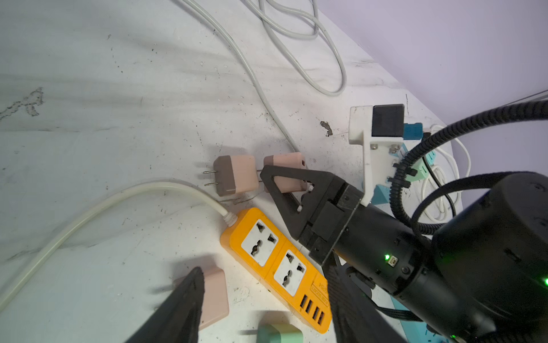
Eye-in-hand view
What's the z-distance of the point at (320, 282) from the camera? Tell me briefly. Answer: About 234 mm.
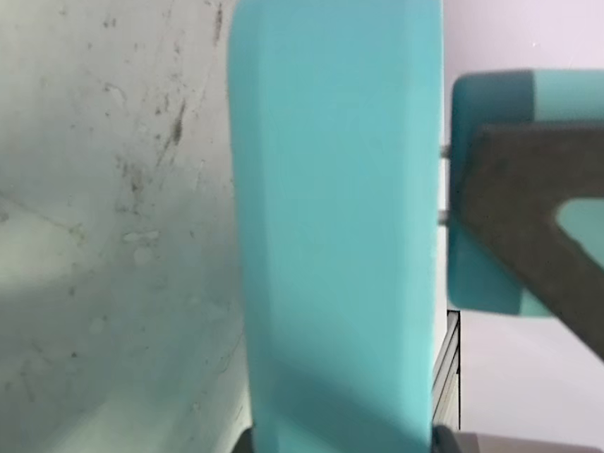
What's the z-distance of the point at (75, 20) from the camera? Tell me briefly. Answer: About 102 mm.
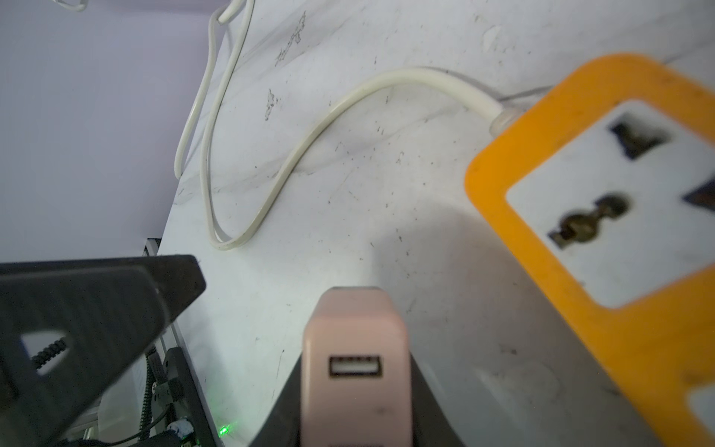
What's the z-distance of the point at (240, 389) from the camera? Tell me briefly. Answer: About 188 mm.
